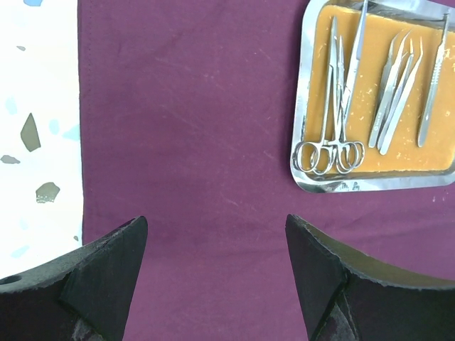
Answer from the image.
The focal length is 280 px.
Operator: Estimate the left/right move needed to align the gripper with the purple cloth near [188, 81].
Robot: Left 25 mm
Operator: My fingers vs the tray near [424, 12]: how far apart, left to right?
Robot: Right 200 mm
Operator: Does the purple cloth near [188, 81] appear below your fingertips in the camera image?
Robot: No
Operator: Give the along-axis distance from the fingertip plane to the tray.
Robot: ~218 mm
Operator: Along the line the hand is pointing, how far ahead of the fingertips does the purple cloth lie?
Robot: ~119 mm
